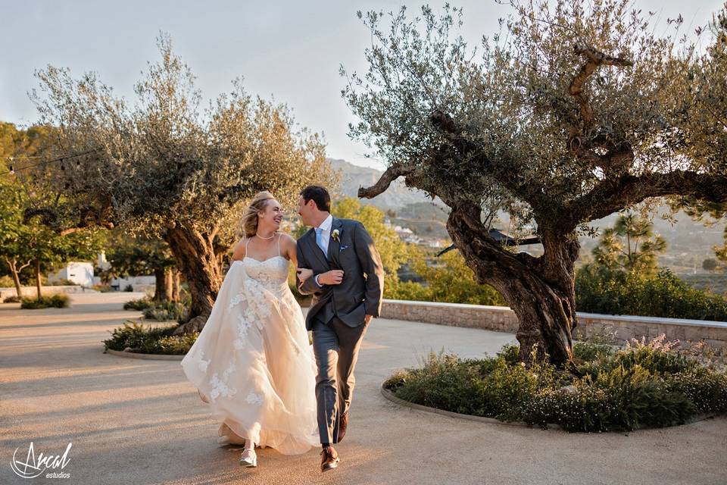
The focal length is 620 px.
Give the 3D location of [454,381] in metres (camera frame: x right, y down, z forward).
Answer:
(1.08, 1.64, 7.37)

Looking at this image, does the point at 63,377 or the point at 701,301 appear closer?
the point at 63,377

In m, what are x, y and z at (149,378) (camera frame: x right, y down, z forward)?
(-3.32, 2.11, 9.67)

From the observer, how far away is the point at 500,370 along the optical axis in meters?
7.43

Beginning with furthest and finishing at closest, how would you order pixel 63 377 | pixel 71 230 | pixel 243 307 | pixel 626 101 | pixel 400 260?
1. pixel 400 260
2. pixel 71 230
3. pixel 63 377
4. pixel 626 101
5. pixel 243 307

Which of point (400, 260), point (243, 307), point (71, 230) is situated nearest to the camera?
point (243, 307)

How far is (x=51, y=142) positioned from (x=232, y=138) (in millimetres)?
3762

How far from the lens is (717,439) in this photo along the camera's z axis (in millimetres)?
5809

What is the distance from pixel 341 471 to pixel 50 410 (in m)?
4.40

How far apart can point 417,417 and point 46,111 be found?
9.90 meters

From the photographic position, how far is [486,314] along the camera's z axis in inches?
642

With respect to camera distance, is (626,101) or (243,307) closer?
(243,307)

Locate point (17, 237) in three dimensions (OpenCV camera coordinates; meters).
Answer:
(-14.07, -0.20, 25.38)

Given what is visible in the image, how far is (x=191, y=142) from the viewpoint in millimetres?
11938

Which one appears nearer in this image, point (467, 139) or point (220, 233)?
point (467, 139)

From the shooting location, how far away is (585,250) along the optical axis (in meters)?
67.6

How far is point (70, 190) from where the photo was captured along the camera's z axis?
11.8 m

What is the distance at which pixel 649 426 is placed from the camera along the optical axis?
6.23m

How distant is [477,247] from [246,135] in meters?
6.07

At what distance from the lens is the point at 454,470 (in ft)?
16.2

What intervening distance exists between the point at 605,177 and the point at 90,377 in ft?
26.8

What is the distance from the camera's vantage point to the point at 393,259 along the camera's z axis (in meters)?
53.6

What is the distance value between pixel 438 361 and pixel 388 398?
0.89 m
